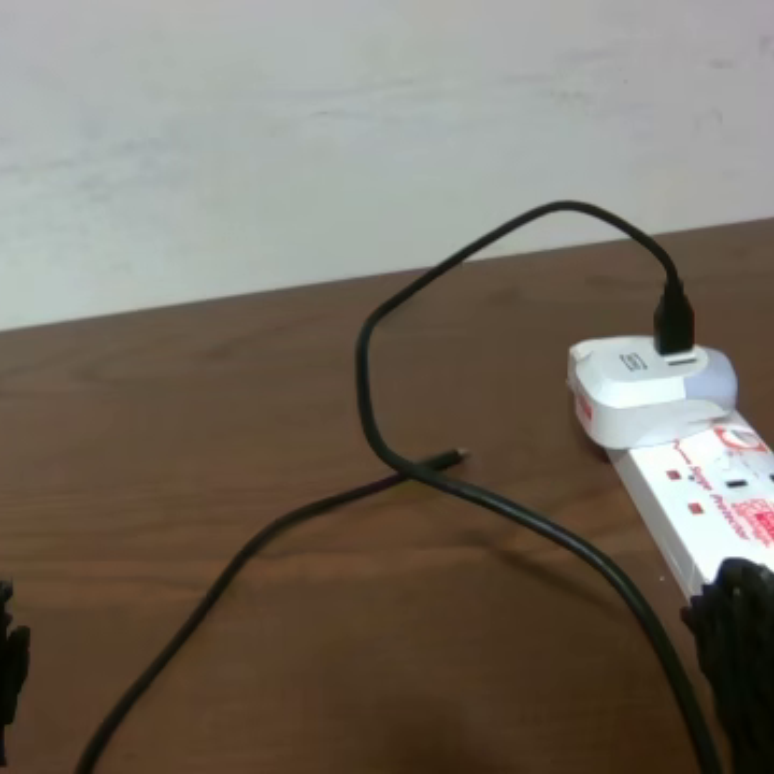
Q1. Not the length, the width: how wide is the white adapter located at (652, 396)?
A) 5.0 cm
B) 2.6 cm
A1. A)

